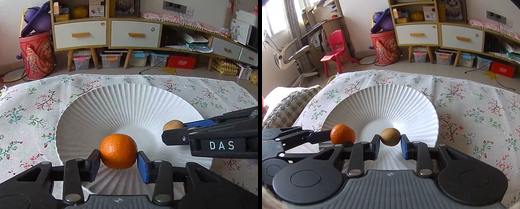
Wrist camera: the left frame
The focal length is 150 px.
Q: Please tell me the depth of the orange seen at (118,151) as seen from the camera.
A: I'd estimate 13.3 centimetres.
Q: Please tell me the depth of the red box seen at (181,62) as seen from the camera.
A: I'd estimate 128.5 centimetres.
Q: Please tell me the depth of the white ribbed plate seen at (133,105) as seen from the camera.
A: I'd estimate 25.9 centimetres.
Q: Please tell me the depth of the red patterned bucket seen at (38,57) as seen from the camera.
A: I'd estimate 93.7 centimetres.
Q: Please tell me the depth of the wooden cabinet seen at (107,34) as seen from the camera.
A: I'd estimate 98.7 centimetres.
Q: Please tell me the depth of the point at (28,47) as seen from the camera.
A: I'd estimate 86.9 centimetres.
